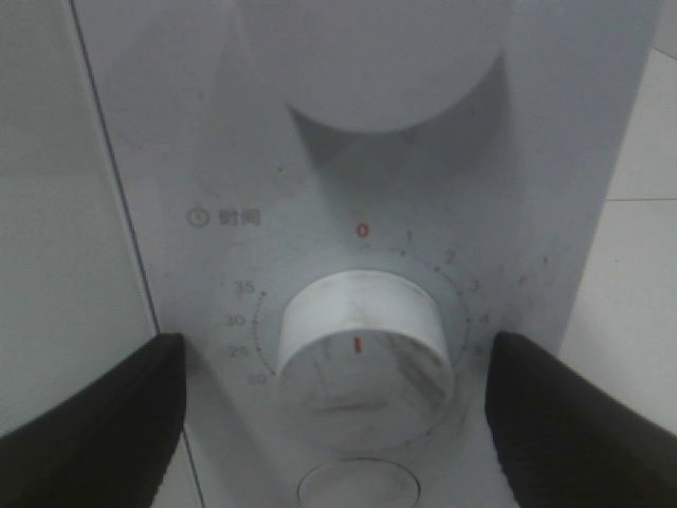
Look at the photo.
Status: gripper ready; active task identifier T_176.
(1) Please tell me the depth of the point at (261, 400) as seen from the camera. Tell me briefly.
Solution: Maybe 132 millimetres.
(2) Looking at this photo, would you say the point at (206, 334) is nearer to the camera than the small round button at (355, 489)? Reply YES or NO.
Solution: YES.
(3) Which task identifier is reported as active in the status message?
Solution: The active task identifier is T_176.
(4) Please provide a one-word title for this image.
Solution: Timer
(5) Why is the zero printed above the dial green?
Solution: The zero printed above the dial is red, not green.
(6) Need the camera-distance difference: the point at (240, 282) minus the point at (346, 49). Answer in a sentence.
Solution: The point at (240, 282) is 42 millimetres farther back.
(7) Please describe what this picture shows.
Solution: The picture shows a pale appliance panel with a round timer dial marked with numbers, a round button beneath it, and dark gripper fingers at the lower left and right edges.
